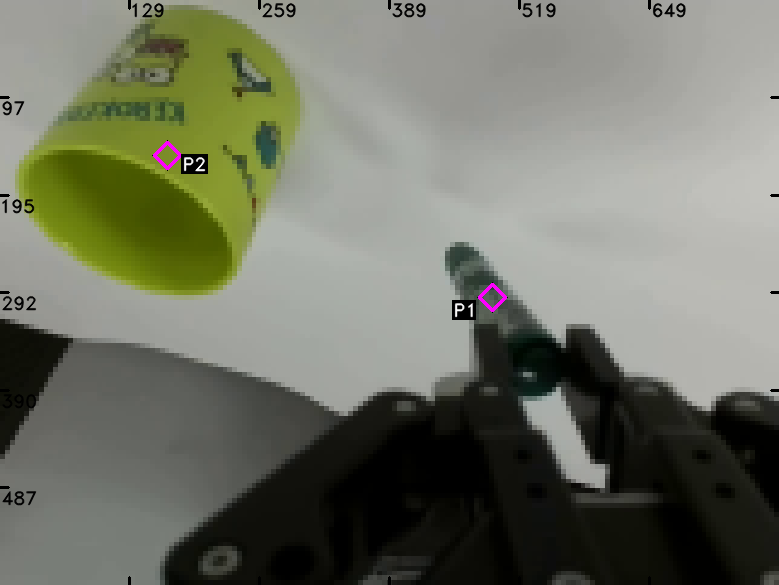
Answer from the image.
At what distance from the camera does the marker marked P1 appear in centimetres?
20
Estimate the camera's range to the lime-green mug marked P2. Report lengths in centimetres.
21
